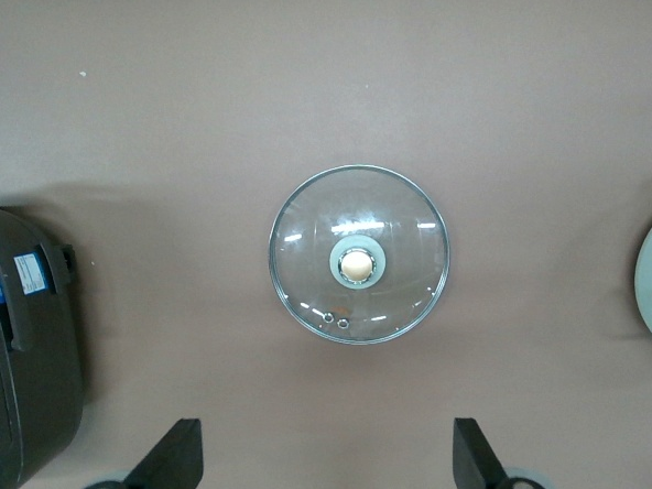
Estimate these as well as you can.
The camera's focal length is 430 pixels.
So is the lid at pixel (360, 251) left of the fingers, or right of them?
Right
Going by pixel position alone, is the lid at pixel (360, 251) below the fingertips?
No
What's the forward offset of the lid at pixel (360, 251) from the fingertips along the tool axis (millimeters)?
Approx. 364 mm
